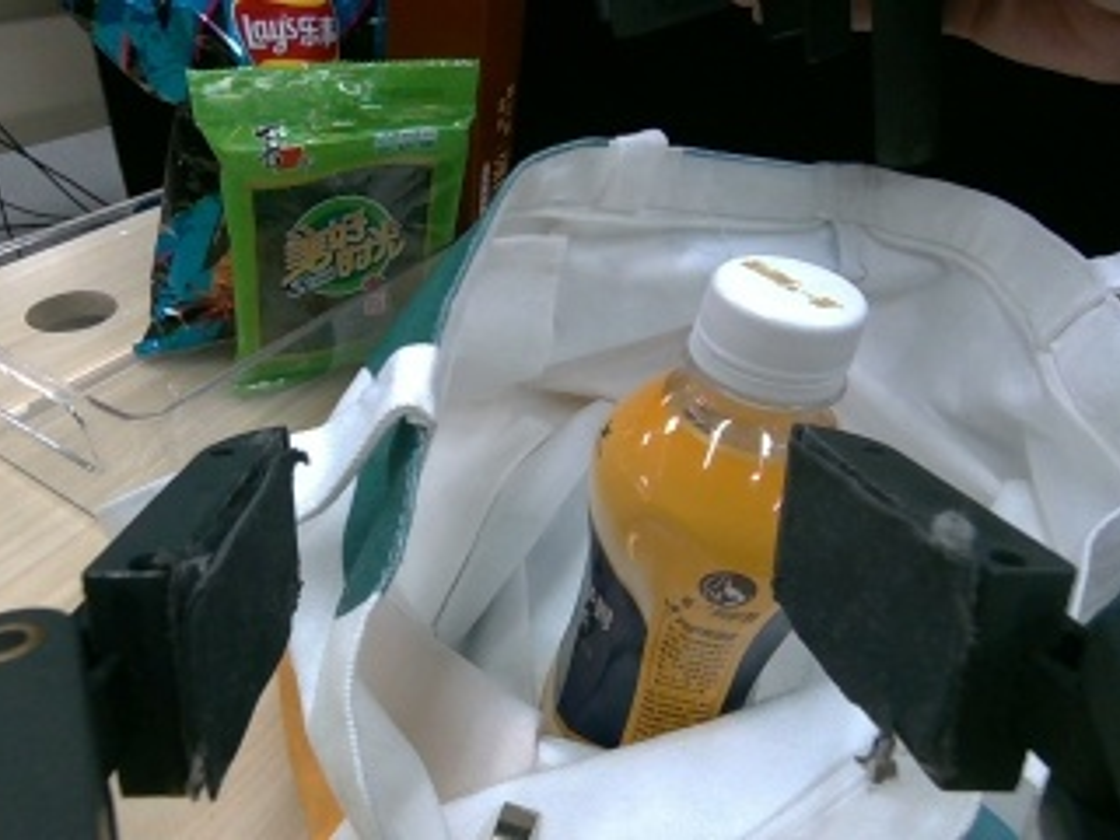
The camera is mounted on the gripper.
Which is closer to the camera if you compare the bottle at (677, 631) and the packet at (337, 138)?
The bottle.
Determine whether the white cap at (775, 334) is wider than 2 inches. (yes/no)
No.
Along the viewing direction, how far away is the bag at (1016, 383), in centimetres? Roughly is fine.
About 27 centimetres.
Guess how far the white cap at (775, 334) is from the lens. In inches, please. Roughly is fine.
About 5 inches.
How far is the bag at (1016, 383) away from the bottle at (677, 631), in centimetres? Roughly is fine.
About 19 centimetres.
